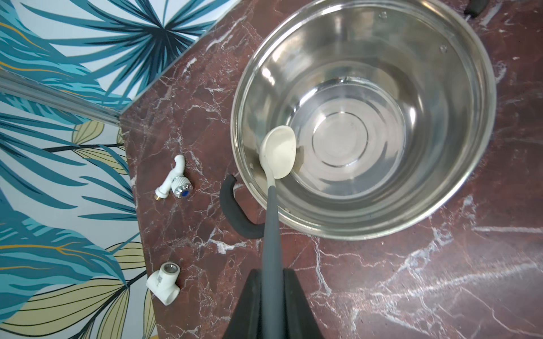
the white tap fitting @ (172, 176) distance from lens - 416 millimetres
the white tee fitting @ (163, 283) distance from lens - 377 millimetres
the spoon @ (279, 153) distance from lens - 299 millimetres
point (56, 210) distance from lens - 407 millimetres
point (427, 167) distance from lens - 219 millimetres
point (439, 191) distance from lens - 176 millimetres
